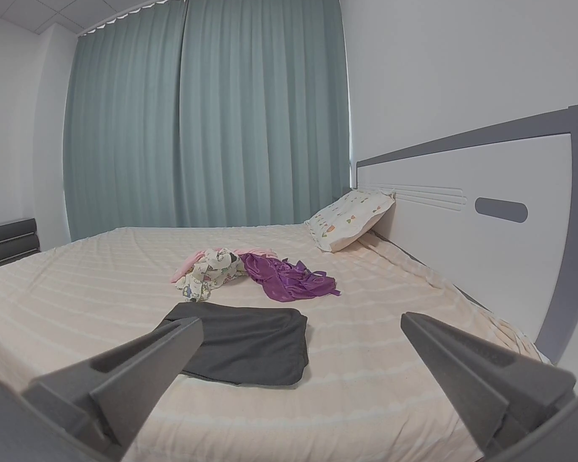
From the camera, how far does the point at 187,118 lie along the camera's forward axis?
1.770 metres

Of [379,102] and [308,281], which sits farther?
[379,102]

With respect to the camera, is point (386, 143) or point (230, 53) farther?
point (230, 53)

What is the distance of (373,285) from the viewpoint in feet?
2.170

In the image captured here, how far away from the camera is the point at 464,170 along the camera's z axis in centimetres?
45.9

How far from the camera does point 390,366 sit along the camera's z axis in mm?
348

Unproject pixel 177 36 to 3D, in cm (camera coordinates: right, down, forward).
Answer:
(-116.5, -193.3, 154.9)

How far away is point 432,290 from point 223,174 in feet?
5.909

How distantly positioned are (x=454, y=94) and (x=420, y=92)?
0.207 metres

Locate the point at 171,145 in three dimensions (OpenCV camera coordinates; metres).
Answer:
(-1.115, -0.788, 1.819)

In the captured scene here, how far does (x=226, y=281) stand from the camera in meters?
0.741

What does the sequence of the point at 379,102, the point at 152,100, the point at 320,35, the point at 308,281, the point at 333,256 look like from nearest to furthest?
the point at 308,281
the point at 333,256
the point at 379,102
the point at 320,35
the point at 152,100

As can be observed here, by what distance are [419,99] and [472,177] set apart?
1.328ft

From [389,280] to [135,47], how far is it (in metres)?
3.060

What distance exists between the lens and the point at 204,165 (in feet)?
6.139

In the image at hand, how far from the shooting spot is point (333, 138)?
5.903 feet

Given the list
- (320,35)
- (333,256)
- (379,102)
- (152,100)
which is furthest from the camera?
(152,100)

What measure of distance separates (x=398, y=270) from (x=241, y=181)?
5.026 ft

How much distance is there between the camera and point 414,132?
0.713 meters

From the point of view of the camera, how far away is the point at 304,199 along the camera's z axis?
1.955 meters

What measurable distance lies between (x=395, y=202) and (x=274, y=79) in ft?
5.134

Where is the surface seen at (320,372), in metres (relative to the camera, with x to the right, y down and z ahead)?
(0.056, 0.257, 0.358)

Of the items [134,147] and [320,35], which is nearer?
[320,35]
